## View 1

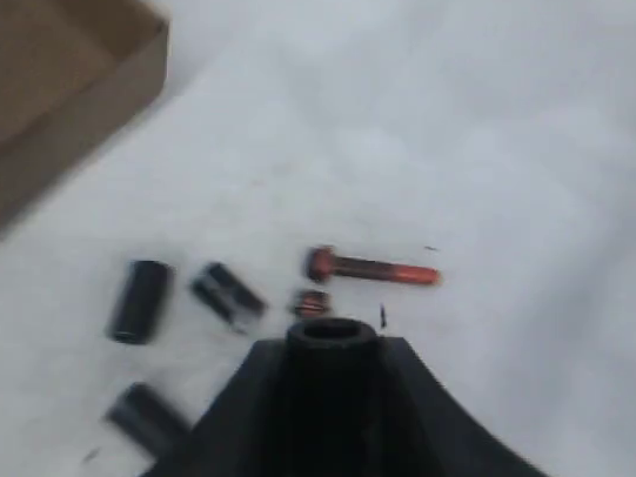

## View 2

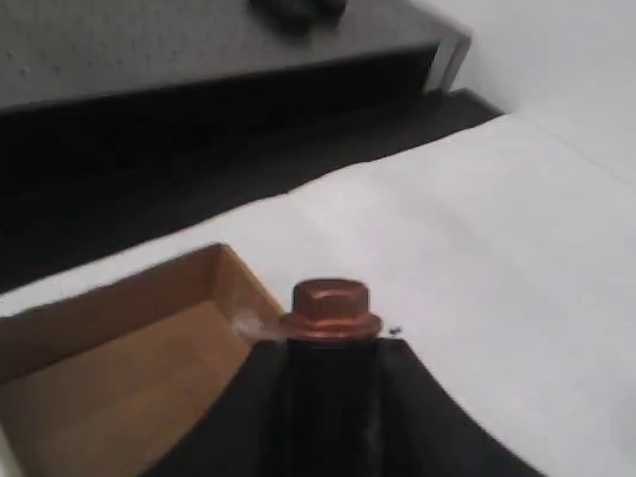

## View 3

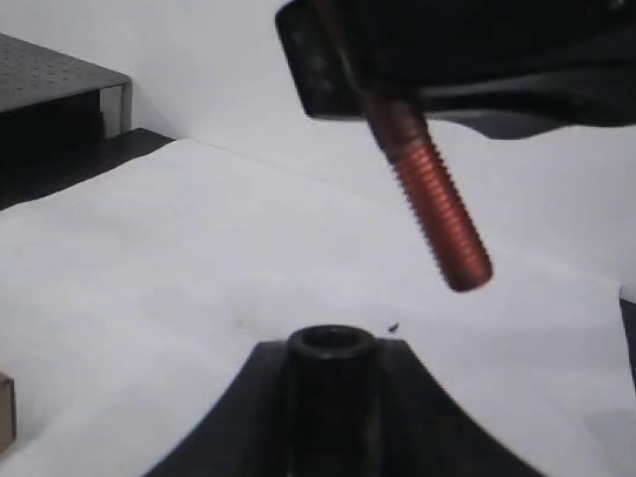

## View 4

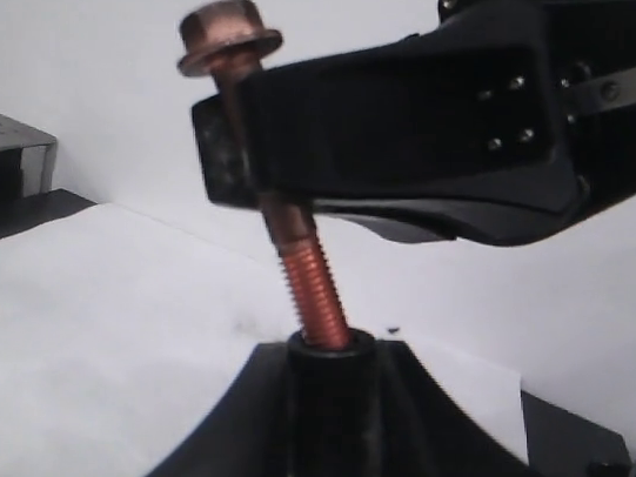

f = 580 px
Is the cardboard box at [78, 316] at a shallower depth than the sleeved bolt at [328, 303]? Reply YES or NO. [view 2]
NO
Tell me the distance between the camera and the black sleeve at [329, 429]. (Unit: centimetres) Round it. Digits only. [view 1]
11
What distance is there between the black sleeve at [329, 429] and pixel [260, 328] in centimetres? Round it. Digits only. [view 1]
16
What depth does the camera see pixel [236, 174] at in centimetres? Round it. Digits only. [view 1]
28
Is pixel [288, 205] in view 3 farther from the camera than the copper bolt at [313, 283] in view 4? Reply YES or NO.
YES
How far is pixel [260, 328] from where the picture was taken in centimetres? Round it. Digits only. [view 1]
26
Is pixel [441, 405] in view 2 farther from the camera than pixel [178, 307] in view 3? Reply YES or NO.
NO
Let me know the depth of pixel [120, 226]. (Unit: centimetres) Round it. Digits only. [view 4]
72
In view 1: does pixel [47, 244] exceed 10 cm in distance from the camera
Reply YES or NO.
YES
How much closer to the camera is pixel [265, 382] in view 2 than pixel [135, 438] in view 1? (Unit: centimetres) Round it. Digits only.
13
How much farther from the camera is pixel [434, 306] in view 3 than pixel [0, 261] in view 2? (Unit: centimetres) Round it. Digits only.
16
